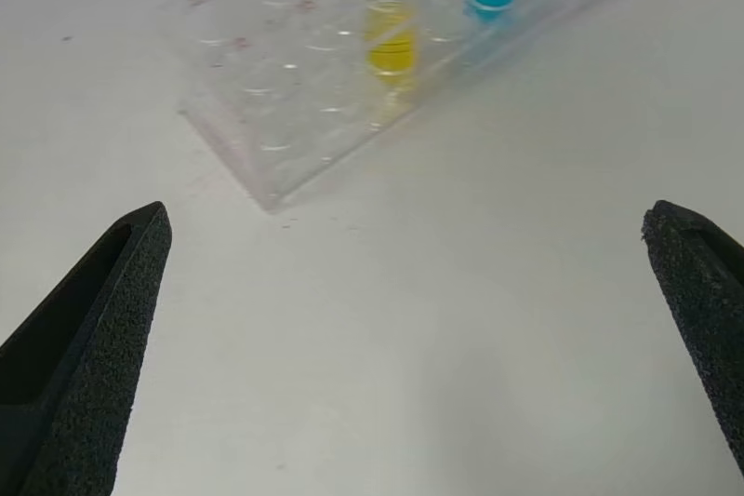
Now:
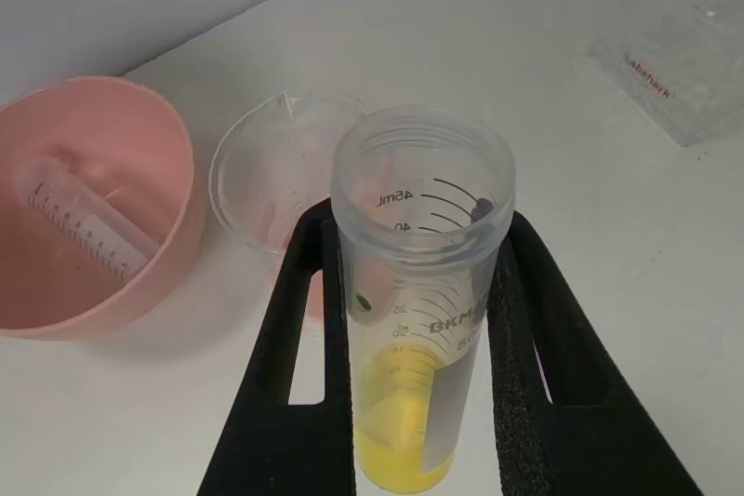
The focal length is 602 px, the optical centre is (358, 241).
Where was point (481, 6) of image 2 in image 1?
[71, 63]
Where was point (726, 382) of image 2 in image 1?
[282, 492]
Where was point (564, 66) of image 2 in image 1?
[153, 128]
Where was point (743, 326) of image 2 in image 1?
[307, 420]
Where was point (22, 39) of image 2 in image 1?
out of view
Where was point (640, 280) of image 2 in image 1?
[202, 377]
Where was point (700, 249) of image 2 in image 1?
[271, 333]
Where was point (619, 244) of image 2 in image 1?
[185, 335]
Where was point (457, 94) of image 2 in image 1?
[27, 167]
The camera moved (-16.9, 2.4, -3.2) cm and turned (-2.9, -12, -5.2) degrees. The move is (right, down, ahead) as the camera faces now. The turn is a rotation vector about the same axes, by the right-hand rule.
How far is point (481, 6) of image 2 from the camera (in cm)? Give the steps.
Match in image 1: (71, 63)
Lens distortion: small
With the camera's turn undone = (71, 63) rotated by (2.9, 12, 5.2) degrees = (227, 24)
Shift in x = 227 - 481 = -254 px
Pixels from centre = 227 - 358 = -131 px
Depth = (focal length * move right - pixels from centre * move ahead) / shift = (602 * (-16.9) - (-131) * (-3.2)) / (-254) = (-10173.8 - 419.2) / (-254) = -10593 / (-254) = 41.7 cm
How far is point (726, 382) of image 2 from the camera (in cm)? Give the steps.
Match in image 1: (282, 492)
Lens distortion: small
With the camera's turn undone = (282, 492) rotated by (2.9, 12, 5.2) degrees = (388, 453)
Shift in x = 388 - 726 = -338 px
Pixels from centre = 388 - 358 = 30 px
Depth = (focal length * move right - pixels from centre * move ahead) / shift = (602 * (-16.9) - 30 * (-3.2)) / (-338) = (-10173.8 - (-96)) / (-338) = -10077.8 / (-338) = 29.8 cm
